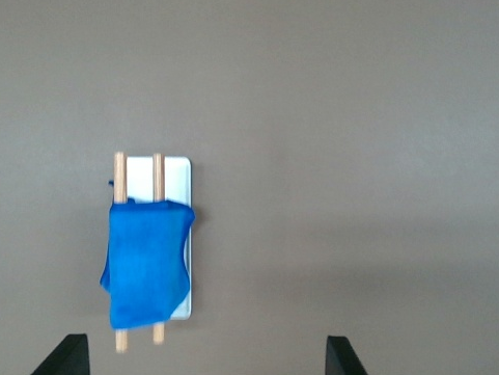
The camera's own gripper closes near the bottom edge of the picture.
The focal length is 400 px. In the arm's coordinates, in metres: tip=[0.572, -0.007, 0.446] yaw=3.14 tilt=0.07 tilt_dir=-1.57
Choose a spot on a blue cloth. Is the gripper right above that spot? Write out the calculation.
Blue cloth: pixel (144, 278)
Spot straight below the gripper: (226, 244)
Error right in the picture: about -0.100 m
Error up in the picture: about -0.027 m
Picture right, in the arm's axes = (cos(yaw), sin(yaw)) = (cos(3.14), sin(3.14)) = (-1.000, 0.002)
Picture up, in the arm's axes = (-sin(yaw), cos(yaw)) = (-0.002, -1.000)
Move = error right * picture right + error up * picture up = -0.100 * (-1.000, 0.002) + (-0.027) * (-0.002, -1.000) = (0.100, 0.027) m
Goal = tip + move = (0.572, -0.007) + (0.100, 0.027) = (0.672, 0.020) m
Distance to move = sqrt(0.100^2 + 0.027^2) = 0.104 m
Lined up (within 0.02 m)? 0.104 >= 0.02, so no
